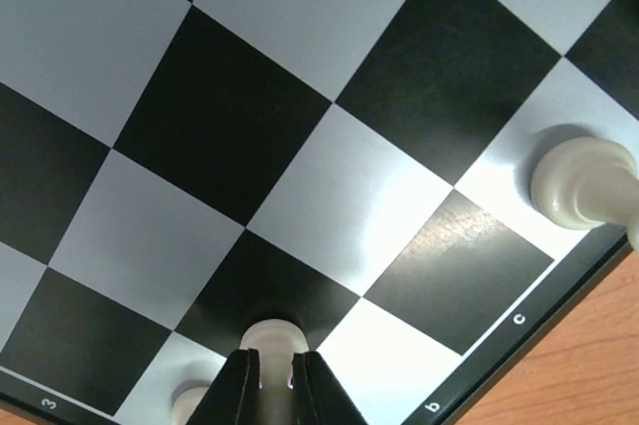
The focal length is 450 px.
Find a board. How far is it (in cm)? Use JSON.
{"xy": [183, 141], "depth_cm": 8.9}
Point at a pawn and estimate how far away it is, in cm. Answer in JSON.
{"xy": [586, 187], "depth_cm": 8.3}
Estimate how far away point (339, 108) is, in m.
0.088
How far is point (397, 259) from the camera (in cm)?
10.0
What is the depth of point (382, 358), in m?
0.110
